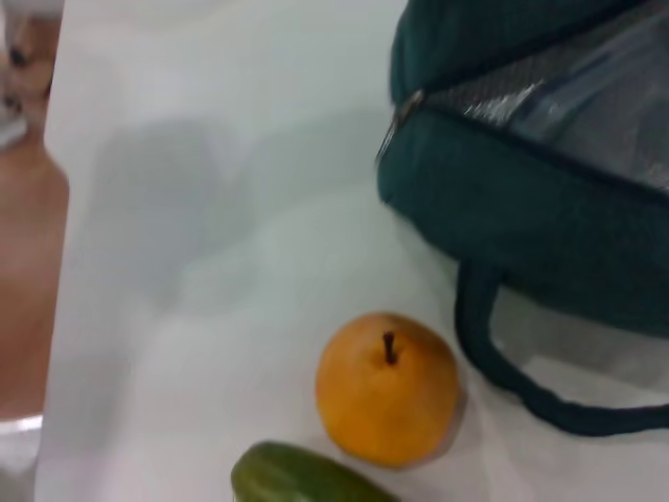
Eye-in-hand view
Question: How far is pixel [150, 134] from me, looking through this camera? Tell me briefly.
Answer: Around 45.4 cm.

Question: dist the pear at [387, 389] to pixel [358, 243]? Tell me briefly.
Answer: 13.5 cm or so.

